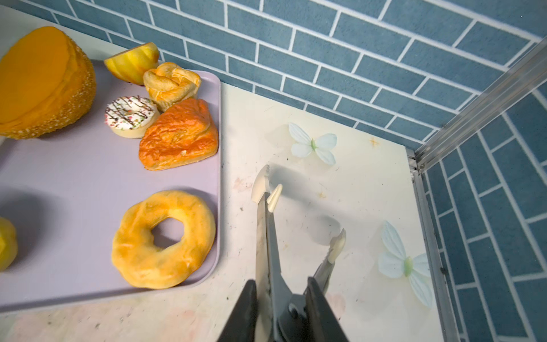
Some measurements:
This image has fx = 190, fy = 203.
A time-of-flight sensor at the camera times light round trips. Which gives the shorter round trip: the round bun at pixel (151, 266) or the croissant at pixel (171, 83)?
The round bun.
Suppose a depth-based mist overlay is applied to the picture. Which of the round bun or the croissant would be hidden less by the mist?
The round bun.
Treating the image as a 2D array with row 0 at the bottom, is the round bun in a higher-numbered row than the croissant?
No.
